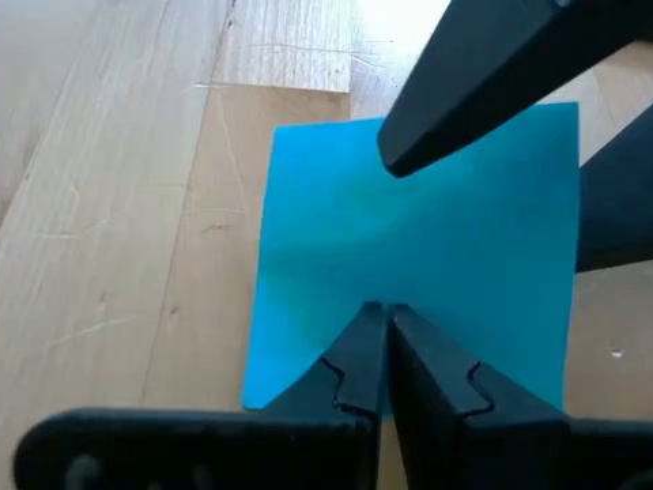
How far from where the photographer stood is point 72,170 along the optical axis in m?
0.152

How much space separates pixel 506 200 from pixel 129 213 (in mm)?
117

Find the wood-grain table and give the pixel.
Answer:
(75, 233)

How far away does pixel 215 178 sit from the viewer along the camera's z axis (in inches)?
6.12

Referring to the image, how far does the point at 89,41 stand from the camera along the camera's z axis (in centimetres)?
17.5

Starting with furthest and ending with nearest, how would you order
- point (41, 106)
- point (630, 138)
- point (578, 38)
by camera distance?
point (41, 106), point (630, 138), point (578, 38)

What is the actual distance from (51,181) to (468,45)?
14.0 cm

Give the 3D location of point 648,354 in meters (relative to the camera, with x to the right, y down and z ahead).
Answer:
(0.099, 0.034, 0.132)

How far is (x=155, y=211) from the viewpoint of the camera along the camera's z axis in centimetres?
14.8

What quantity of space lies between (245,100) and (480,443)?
153 mm

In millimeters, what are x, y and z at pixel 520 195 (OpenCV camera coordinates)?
(44, -11, 99)

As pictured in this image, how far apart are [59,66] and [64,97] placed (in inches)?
0.61

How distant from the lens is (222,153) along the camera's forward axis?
16.0 centimetres

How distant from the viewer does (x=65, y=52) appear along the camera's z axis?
6.76 inches

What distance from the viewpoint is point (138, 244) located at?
143 mm

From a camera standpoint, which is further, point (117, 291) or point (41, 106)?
point (41, 106)

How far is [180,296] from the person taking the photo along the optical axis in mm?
137

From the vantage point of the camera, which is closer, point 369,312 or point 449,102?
point 449,102
